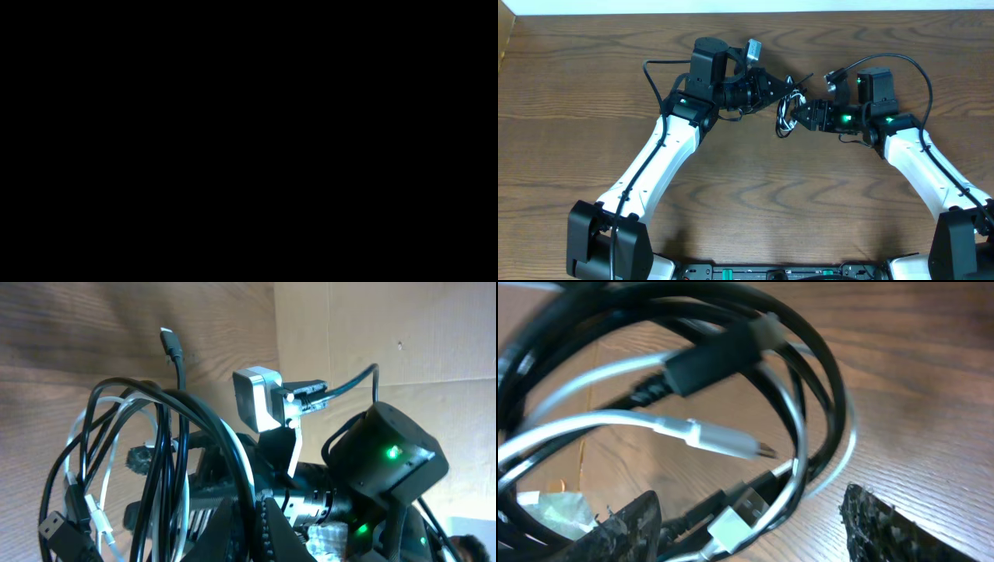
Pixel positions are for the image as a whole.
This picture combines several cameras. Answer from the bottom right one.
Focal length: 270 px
[request] What distance separates the spot at pixel (638, 539) from the camera? Reply in plain English.
[reply] The camera's distance to the spot at pixel (638, 539) comes out to 3.1 in.
[request] Check whether the distance from the camera to the spot at pixel (992, 368) is below 4.8 in. (yes/no)
[reply] No.
[request] Give the depth of the spot at pixel (854, 521) relative to the camera. Reply in plain English.
[reply] The spot at pixel (854, 521) lies at roughly 3.3 in from the camera.
[request] How far away does the spot at pixel (966, 450) sit from the point where this was shot? Reply in plain English.
[reply] The spot at pixel (966, 450) is at a depth of 6.4 in.
[request] More than 5.8 in between the camera and the spot at pixel (909, 284)? (yes/no)
[reply] Yes.
[request] Not the pixel distance, the real one: how far is the spot at pixel (638, 539) from the spot at pixel (992, 368)? Reply in plain English.
[reply] The vector from the spot at pixel (638, 539) to the spot at pixel (992, 368) has a length of 8.0 in.
[request] From where this photo was taken, how far away is the spot at pixel (829, 530)? Reply in plain English.
[reply] The spot at pixel (829, 530) lies at roughly 9.0 in from the camera.
